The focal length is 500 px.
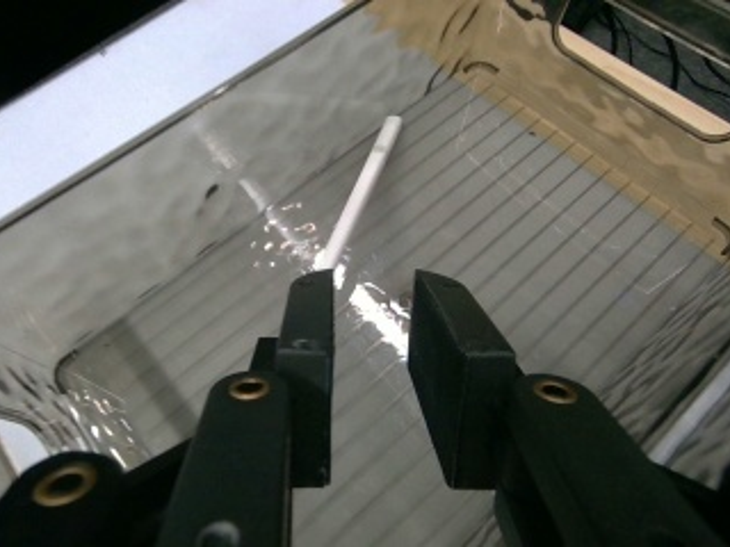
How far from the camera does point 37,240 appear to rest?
0.474ft

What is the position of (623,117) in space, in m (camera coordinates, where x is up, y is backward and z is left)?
(0.069, -0.227, -0.113)

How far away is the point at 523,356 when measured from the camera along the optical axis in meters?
0.20

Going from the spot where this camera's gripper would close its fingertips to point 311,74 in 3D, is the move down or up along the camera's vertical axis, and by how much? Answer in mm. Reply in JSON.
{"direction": "up", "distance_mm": 81}

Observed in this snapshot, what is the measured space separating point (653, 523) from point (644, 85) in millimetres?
211

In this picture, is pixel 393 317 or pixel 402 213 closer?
pixel 393 317

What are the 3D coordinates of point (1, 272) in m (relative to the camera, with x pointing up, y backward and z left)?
(0.000, -0.142, 0.112)

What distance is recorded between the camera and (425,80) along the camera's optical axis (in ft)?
0.81

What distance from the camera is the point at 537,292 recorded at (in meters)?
0.21

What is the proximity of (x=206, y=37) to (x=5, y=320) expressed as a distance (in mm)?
193

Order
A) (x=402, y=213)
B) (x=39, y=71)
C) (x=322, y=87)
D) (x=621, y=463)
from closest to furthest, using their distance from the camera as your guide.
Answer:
1. (x=621, y=463)
2. (x=322, y=87)
3. (x=402, y=213)
4. (x=39, y=71)

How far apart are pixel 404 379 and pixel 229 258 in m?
0.09

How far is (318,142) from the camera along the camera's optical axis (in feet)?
0.72

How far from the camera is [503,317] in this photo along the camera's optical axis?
7.97 inches

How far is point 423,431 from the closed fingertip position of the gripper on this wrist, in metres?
0.09

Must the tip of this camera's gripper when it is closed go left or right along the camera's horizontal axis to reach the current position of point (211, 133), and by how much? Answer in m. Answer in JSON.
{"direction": "left", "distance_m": 0.053}

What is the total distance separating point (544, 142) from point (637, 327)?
0.09 metres

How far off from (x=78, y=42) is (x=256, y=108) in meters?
0.19

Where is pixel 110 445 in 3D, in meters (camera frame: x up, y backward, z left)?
(-0.065, -0.178, 0.096)

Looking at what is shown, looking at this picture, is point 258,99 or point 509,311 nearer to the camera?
point 258,99

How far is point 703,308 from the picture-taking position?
0.667 feet

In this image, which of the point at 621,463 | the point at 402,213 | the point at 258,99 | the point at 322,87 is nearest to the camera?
the point at 621,463

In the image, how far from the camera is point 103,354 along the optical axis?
7.61 inches

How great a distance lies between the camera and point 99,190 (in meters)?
0.15

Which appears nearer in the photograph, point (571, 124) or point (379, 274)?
point (379, 274)

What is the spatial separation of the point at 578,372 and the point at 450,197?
0.294 ft

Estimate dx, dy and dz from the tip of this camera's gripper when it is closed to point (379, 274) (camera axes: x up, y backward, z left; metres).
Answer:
(0.006, -0.097, -0.007)
